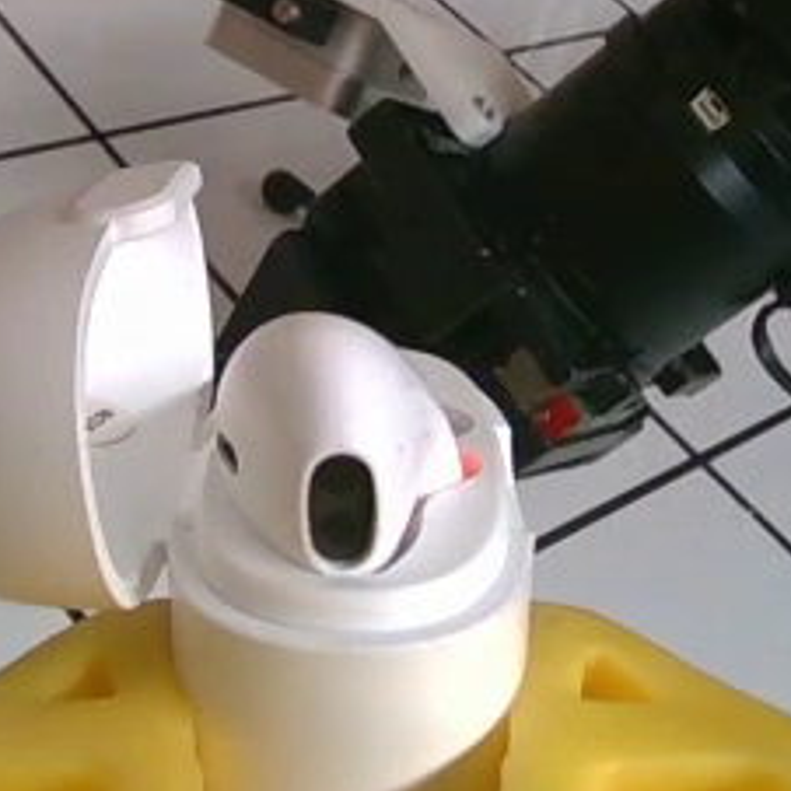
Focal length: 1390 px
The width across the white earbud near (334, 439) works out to 1.4 centimeters.
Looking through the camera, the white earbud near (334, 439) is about 7.2 centimeters away.
